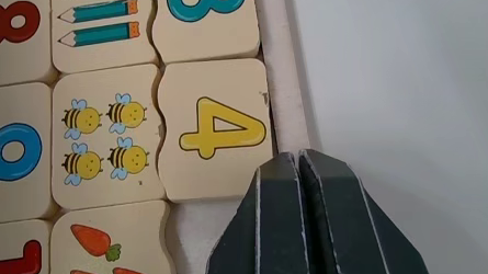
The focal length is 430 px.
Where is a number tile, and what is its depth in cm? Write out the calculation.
Position in the image: (214, 102)
Endpoints: (208, 61), (218, 198)
Size in pixels = √((218 − 208)² + (198 − 61)²) = 137 px
Physical size ≈ 3.6 cm
Distance from the camera = focal length × physical size / size in pixels = 430 × 3.6 / 137 = 11.3 cm
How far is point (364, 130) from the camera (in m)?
0.113
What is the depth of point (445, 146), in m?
0.112
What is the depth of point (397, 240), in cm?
6.9
